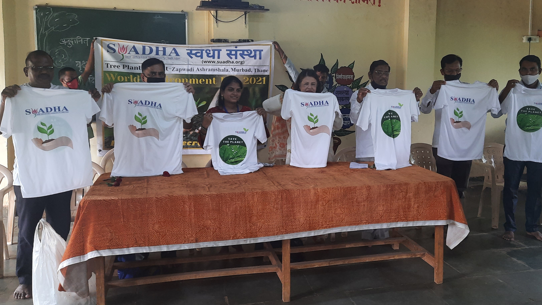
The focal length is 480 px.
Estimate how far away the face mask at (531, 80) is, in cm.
428.8
